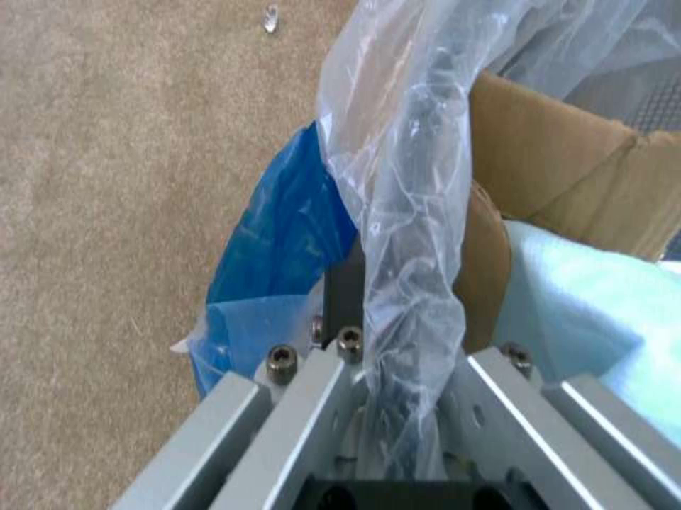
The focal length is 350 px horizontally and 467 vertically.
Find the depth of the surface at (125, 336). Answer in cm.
The estimated depth of the surface at (125, 336) from the camera is 36.6 centimeters.
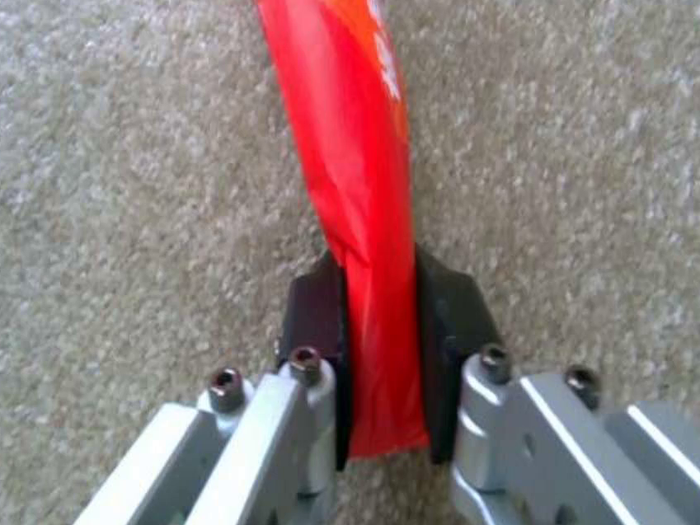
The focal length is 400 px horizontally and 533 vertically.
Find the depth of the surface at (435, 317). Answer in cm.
The estimated depth of the surface at (435, 317) from the camera is 9.8 centimeters.
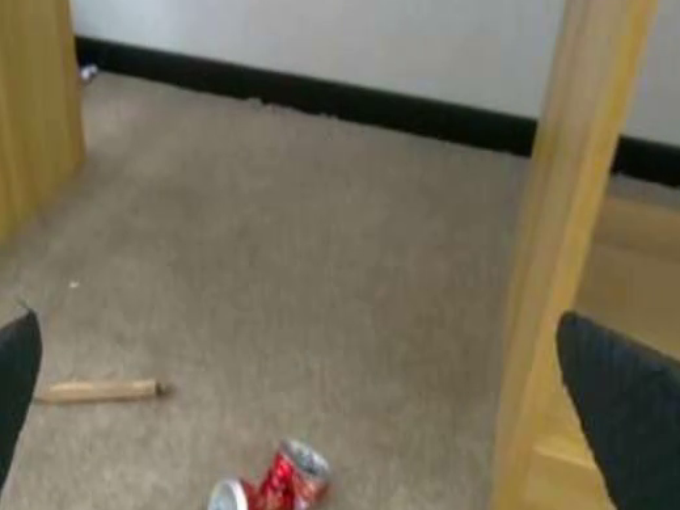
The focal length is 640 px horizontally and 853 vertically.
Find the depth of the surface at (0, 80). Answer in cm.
The estimated depth of the surface at (0, 80) from the camera is 79.4 centimeters.
